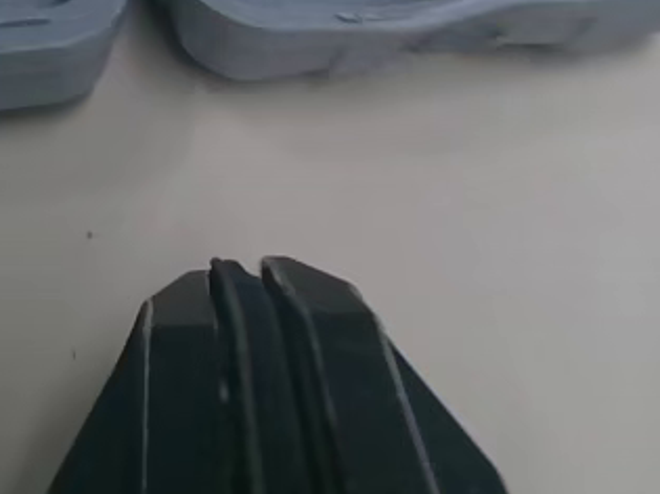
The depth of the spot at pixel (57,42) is twelve centimetres.
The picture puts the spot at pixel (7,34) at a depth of eleven centimetres.
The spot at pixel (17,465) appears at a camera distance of ten centimetres.
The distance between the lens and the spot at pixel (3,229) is twelve centimetres.
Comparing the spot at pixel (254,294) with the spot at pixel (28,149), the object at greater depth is the spot at pixel (28,149).
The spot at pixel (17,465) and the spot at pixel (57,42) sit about six centimetres from each other.
